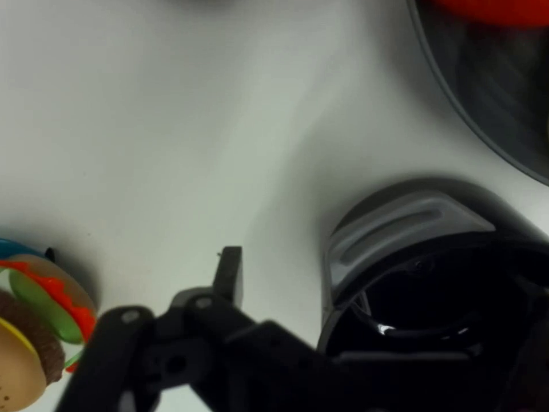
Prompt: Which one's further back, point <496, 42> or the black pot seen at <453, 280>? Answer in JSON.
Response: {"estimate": "black pot seen at <453, 280>"}

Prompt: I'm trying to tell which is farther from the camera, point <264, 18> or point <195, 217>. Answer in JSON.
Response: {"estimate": "point <195, 217>"}

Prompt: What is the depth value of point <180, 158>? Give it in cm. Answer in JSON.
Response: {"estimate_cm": 22.0}

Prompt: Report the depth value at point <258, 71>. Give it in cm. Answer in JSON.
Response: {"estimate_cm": 19.9}

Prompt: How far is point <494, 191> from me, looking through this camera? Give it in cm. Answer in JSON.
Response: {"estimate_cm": 21.4}

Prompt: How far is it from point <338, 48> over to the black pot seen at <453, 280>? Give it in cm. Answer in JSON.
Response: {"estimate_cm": 13.6}

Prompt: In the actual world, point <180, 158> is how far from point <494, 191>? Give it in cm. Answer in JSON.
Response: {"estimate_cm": 16.2}

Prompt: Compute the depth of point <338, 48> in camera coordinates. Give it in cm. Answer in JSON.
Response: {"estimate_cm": 19.3}

